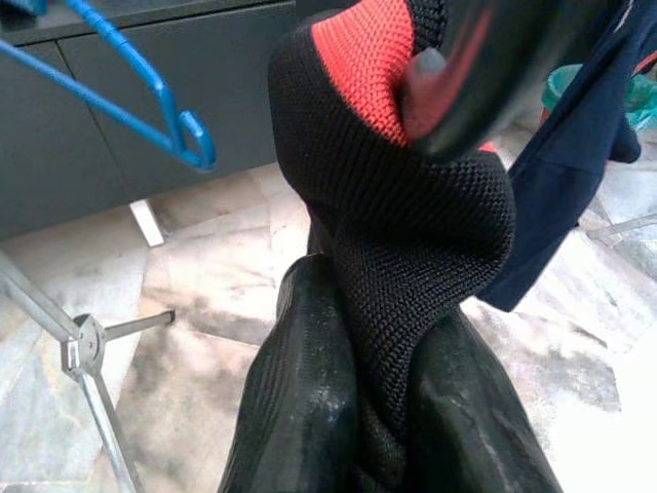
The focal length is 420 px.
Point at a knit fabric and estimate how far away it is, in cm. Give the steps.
Location: (418, 228)
Edge pixels: (331, 256), (513, 215)
Span in the image = √((513 - 331)² + (256 - 215)²) = 187 px
True span ≈ 2.9 cm
Distance from the camera = focal length · true span / span in the image = 420 · 2.9 / 187 = 6.5 cm
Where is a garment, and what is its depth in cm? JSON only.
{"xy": [555, 175], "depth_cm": 36.6}
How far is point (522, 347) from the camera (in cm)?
85.1
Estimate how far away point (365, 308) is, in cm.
6.2
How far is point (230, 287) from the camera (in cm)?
94.2
